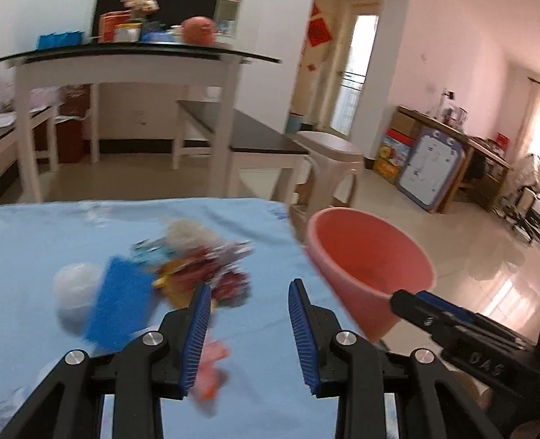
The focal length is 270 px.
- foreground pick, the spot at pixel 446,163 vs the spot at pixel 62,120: the spot at pixel 62,120
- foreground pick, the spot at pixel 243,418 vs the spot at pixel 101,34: the spot at pixel 243,418
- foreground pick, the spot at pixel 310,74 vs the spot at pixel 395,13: the spot at pixel 395,13
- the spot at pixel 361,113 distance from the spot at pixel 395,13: 1.2 m
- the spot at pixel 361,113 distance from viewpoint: 2.6 m
